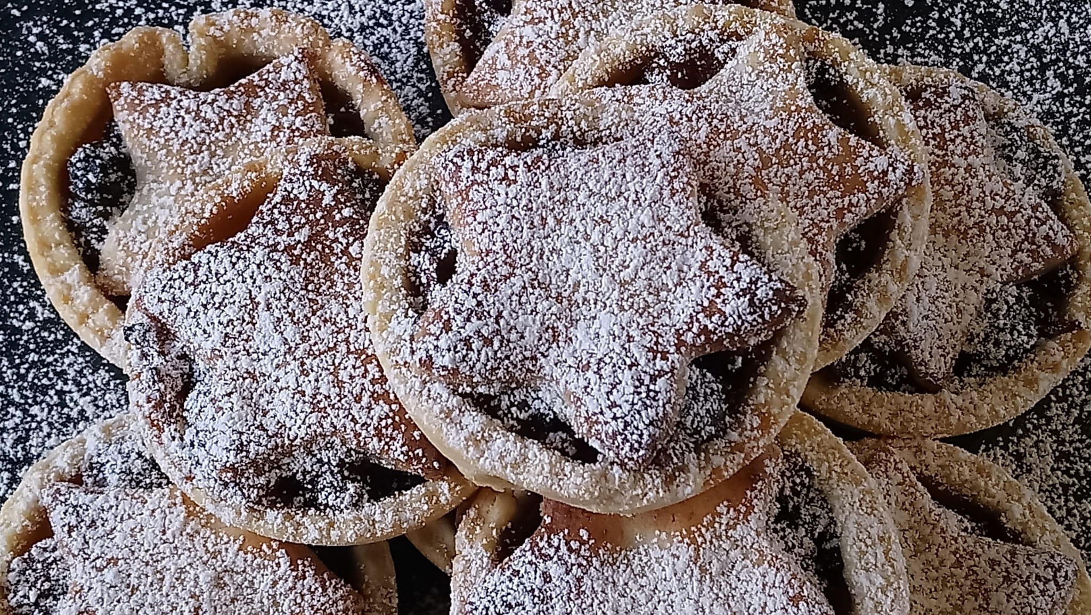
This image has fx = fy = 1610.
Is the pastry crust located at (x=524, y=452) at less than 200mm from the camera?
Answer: No.
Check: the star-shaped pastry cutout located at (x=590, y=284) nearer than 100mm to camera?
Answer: No.
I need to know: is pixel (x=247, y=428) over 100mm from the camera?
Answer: Yes.
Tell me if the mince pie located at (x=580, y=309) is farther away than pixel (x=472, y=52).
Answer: No.
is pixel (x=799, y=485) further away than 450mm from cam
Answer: No.
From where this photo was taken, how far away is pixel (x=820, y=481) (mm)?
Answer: 274mm.
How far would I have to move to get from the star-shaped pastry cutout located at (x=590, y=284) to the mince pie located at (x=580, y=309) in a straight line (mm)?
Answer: 4mm.
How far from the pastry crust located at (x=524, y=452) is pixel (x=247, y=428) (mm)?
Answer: 50mm.
